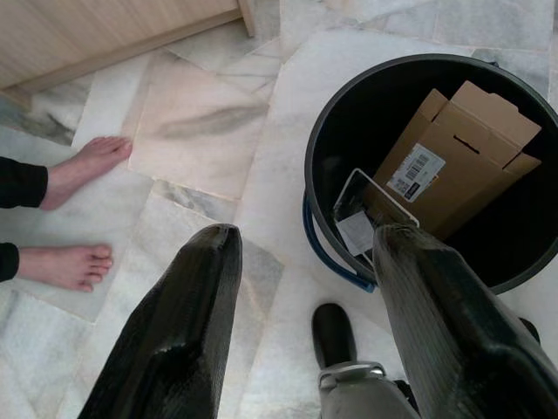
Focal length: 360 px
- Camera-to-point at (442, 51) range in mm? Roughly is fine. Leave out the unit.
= 752
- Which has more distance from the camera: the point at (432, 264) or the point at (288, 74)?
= point at (288, 74)
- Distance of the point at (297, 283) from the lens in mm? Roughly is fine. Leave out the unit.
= 666
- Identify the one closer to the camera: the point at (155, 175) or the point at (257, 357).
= point at (257, 357)
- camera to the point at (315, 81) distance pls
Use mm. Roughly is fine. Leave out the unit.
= 770
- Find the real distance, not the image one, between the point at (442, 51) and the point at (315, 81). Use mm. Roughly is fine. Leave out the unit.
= 278
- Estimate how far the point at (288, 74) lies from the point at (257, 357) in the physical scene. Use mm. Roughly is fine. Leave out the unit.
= 585
